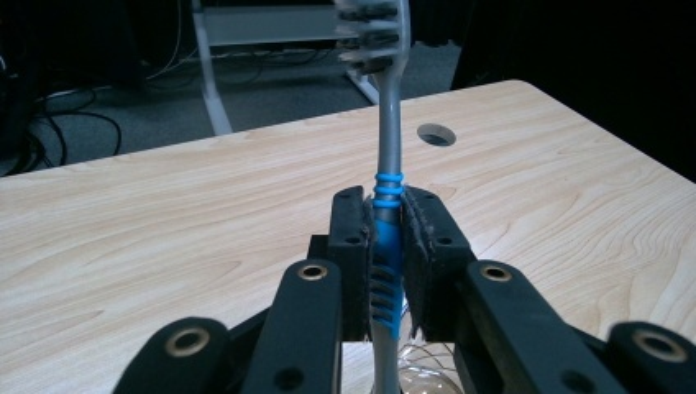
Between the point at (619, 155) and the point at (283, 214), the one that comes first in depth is the point at (283, 214).
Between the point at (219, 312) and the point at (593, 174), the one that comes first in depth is the point at (219, 312).
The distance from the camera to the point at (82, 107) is 1.489 m.
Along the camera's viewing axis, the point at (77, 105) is 1.501 m out.
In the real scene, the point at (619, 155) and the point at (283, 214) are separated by 0.444 m, point to point.
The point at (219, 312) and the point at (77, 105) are 1.699 m apart.
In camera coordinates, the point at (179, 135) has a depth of 1.437 m.
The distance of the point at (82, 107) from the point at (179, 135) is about 0.459 m.
